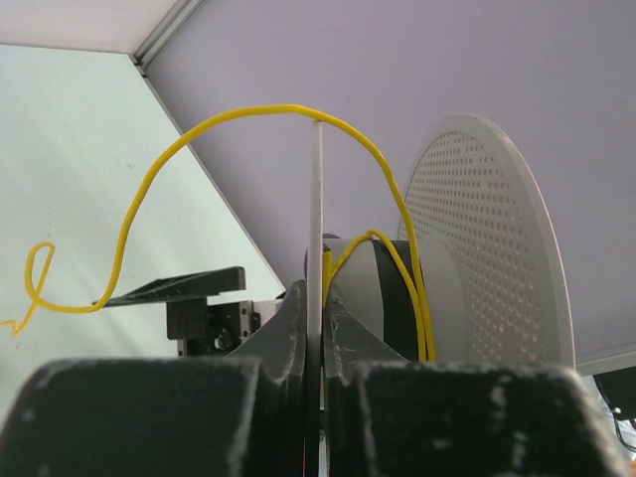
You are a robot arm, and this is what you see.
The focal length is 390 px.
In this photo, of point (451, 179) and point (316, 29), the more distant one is point (316, 29).
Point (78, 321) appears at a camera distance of 52.2 cm.
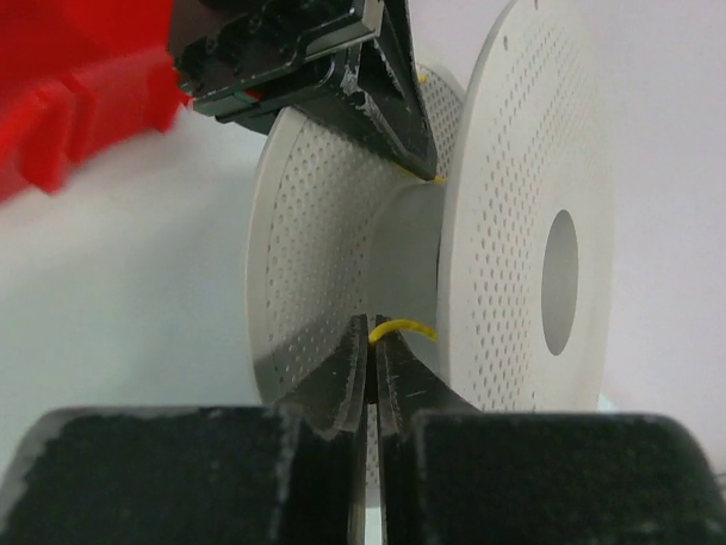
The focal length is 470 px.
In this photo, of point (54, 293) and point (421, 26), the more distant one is point (421, 26).
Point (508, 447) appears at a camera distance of 3.2 cm.
